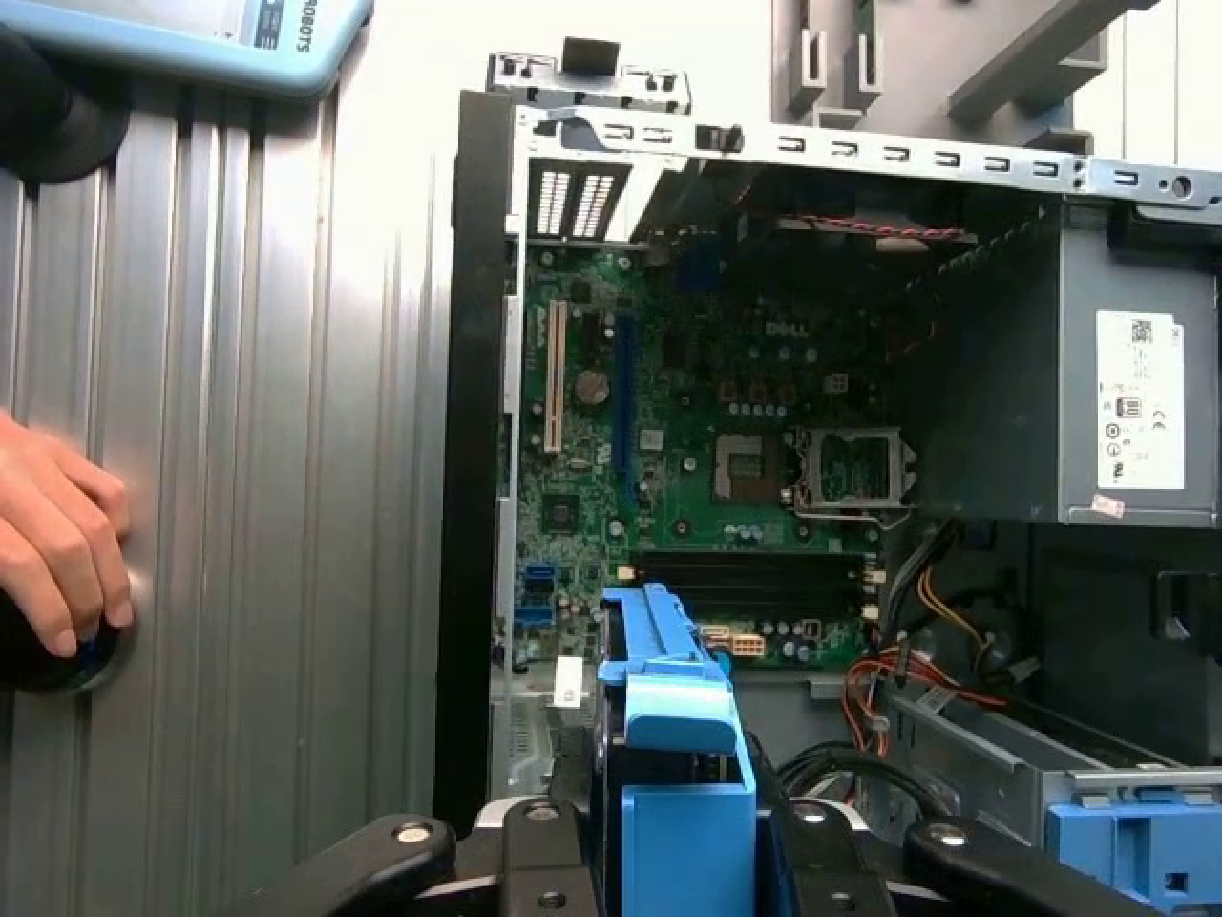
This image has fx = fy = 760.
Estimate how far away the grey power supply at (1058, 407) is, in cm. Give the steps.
Real span ≈ 13.6 cm
Endpoints: (1058, 207), (1058, 520)
Apparent span = 520 − 207 = 313 px
Depth = focal length × real span / apparent span = 760 × 13.6 / 313 = 33.0 cm
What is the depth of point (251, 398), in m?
0.431
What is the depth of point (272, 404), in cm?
43.2
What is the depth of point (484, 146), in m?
0.278
